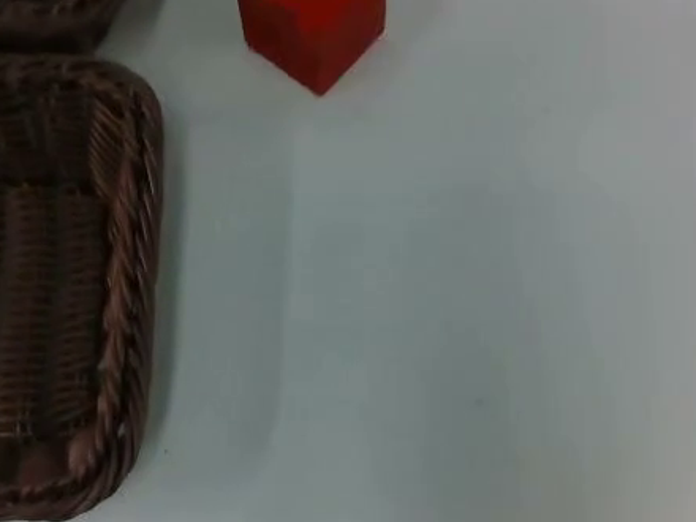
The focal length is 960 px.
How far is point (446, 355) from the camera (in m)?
0.427
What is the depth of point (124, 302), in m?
0.373
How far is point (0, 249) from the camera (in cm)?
43.7
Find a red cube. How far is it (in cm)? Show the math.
Position in the image: (309, 27)
Endpoints: (247, 43), (372, 43)
Size in pixels = 372 − 247 = 125 px
True size ≈ 6.0 cm
Depth = focal length × true size ÷ size in pixels = 960 × 6.0 ÷ 125 = 46.1 cm
